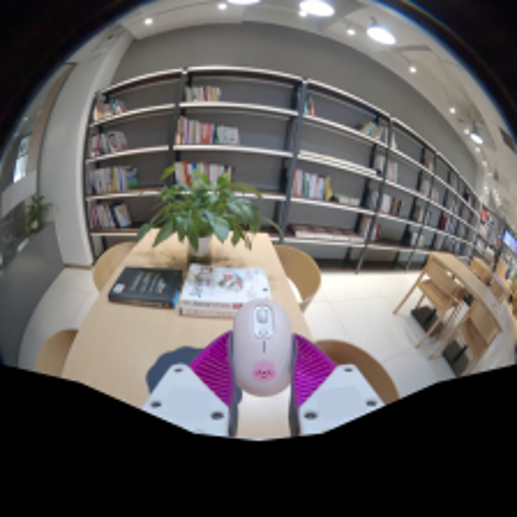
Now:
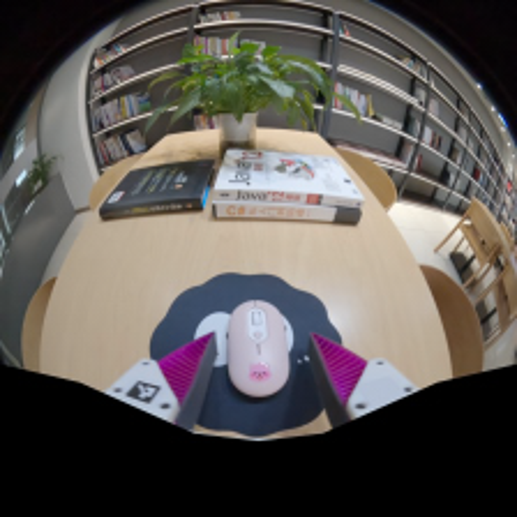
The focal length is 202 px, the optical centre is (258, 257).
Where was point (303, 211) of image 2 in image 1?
[231, 312]
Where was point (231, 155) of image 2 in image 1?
[193, 270]
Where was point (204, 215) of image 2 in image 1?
[175, 312]
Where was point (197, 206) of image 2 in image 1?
[171, 306]
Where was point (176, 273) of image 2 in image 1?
[159, 343]
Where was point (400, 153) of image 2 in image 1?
[358, 227]
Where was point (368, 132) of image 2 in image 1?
[325, 214]
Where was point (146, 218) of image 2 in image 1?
[140, 307]
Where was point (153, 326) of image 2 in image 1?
[148, 367]
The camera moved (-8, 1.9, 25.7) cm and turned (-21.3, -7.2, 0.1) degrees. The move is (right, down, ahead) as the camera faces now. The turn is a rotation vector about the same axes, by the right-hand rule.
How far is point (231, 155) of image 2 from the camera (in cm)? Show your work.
Same point in image 1: (193, 270)
Lens distortion: too large to triangulate
Estimated depth: about 40.1 cm
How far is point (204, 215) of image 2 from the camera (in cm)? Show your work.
Same point in image 1: (175, 312)
Lens distortion: too large to triangulate
Estimated depth: about 34.4 cm
